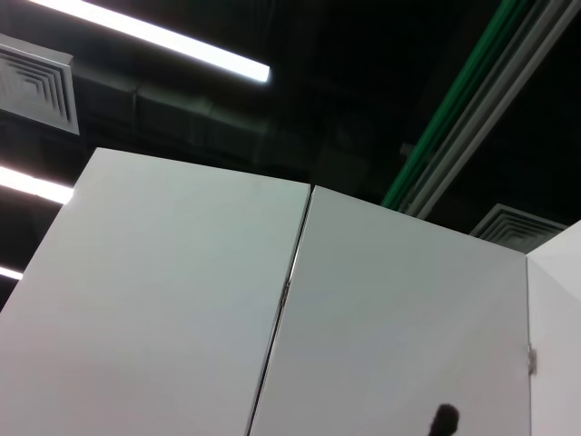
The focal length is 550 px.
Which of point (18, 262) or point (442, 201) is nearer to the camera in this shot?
point (442, 201)

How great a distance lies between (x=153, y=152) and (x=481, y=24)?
75.66 inches

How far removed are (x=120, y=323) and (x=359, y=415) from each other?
1.189 feet

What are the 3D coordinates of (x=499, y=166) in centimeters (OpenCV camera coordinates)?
(101.4, -26.4, 276.3)

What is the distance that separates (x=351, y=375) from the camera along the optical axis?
0.79 meters

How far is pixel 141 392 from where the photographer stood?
0.74 m

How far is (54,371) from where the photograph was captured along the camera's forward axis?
0.75 meters

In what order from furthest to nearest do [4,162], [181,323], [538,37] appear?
[4,162] → [538,37] → [181,323]

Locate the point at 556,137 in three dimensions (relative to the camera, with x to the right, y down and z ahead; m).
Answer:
(1.208, -0.380, 2.577)

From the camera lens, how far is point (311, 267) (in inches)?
34.80

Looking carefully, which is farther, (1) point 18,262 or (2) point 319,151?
(1) point 18,262

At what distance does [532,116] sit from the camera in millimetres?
2490

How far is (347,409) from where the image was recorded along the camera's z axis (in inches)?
29.75

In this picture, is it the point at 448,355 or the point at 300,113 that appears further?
the point at 300,113

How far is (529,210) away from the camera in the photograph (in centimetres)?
300.2

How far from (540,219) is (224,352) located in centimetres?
268.6

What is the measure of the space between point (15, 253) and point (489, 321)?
4.40 metres

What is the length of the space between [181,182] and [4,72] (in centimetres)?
236.5

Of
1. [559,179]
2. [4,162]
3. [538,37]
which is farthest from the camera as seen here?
[4,162]

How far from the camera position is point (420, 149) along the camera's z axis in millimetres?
2806

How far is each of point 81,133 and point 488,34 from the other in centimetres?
227.1

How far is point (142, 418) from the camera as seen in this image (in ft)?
2.37

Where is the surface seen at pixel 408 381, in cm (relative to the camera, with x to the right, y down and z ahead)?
(16.2, 23.4, 80.0)
